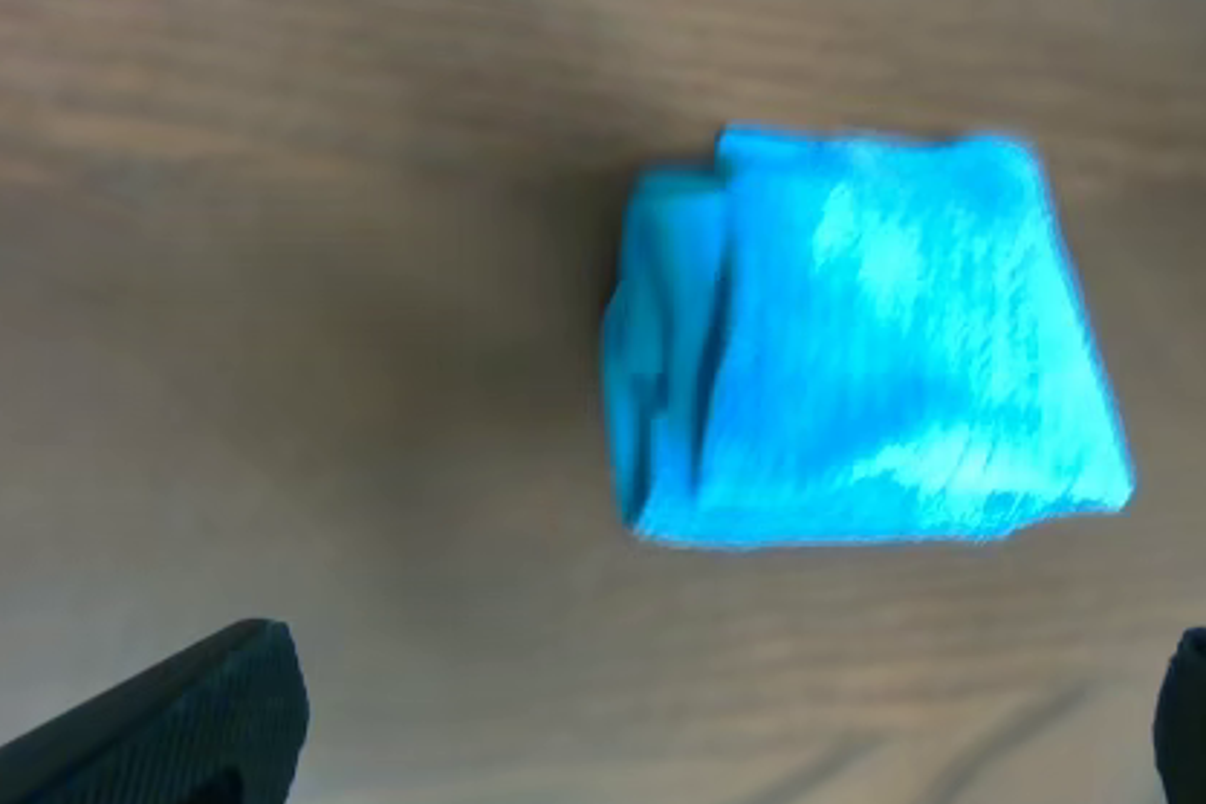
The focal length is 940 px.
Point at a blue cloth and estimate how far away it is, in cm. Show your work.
Position in the image: (860, 400)
Edges: (605, 343), (1085, 326)
Span in the image = √((1085 - 605)² + (343 - 326)²) = 480 px
Real span ≈ 15.0 cm
Depth = focal length × real span / span in the image = 940 × 15.0 / 480 = 29.4 cm
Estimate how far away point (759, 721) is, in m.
0.268
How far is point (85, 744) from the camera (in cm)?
6.7
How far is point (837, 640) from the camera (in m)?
0.283
